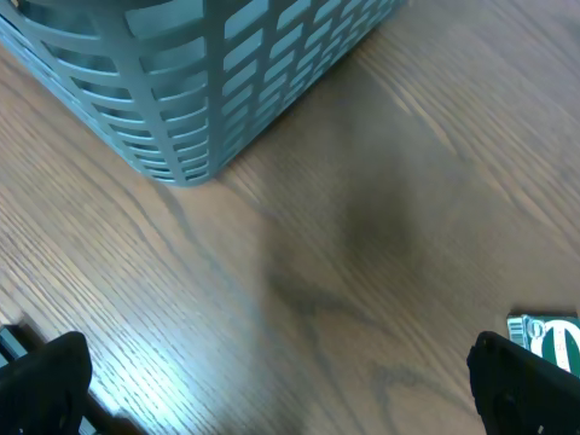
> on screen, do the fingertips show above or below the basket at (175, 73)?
Below.
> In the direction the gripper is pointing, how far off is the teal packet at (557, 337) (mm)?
180 mm.
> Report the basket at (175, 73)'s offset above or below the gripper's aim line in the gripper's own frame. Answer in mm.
Up: 55 mm.
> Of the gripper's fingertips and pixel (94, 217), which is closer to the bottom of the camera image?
The gripper's fingertips.
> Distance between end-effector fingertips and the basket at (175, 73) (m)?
0.118 m.
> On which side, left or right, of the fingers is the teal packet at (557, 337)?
Right.
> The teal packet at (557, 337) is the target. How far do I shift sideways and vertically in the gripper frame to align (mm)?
Right: 236 mm, then down: 163 mm.
